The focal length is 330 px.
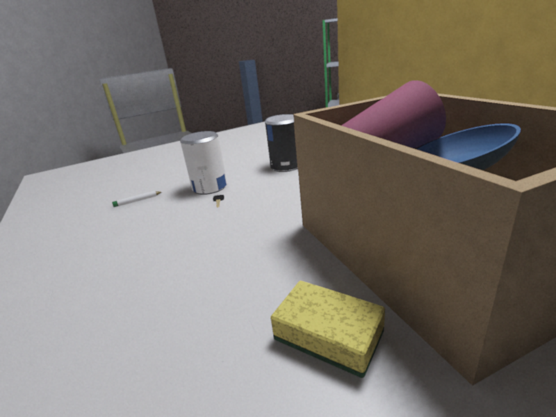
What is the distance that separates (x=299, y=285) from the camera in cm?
34.4

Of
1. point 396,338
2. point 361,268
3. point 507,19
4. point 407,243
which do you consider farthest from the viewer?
point 507,19

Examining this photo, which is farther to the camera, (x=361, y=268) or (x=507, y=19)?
(x=507, y=19)

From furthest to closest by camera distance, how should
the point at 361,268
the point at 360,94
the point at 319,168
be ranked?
the point at 360,94
the point at 319,168
the point at 361,268

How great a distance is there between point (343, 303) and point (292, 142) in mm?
445

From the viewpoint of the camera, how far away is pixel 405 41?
977mm

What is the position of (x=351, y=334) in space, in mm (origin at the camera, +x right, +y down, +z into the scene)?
(62, 107, 282)

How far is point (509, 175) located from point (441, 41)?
26.09 inches

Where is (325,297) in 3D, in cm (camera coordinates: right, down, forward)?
(4.7, 8.8, 32.4)

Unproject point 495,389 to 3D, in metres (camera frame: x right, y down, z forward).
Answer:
(0.170, 0.142, 0.259)

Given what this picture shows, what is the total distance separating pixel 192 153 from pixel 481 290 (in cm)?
51.7

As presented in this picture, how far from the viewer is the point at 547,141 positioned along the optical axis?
338 millimetres

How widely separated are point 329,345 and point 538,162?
0.294 m

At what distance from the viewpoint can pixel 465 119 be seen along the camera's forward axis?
41.8cm

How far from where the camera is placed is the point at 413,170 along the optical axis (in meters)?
0.260

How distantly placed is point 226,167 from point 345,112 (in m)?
0.404

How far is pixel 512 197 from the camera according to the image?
0.192 m

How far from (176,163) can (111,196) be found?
7.96 inches

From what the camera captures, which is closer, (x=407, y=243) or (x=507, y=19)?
(x=407, y=243)

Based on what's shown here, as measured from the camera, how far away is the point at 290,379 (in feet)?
0.934

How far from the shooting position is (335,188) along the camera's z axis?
0.385 meters

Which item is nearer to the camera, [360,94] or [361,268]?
[361,268]

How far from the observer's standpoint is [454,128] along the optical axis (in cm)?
43.6
